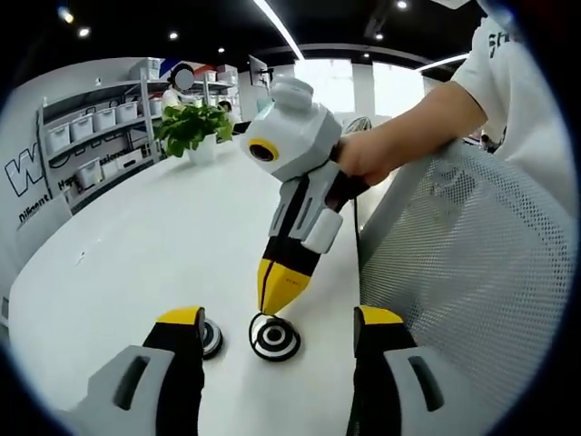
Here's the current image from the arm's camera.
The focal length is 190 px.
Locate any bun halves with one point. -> No bun halves in this image.
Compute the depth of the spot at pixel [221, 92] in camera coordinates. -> 361.0 centimeters.
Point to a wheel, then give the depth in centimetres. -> [273, 339], 14.8 centimeters
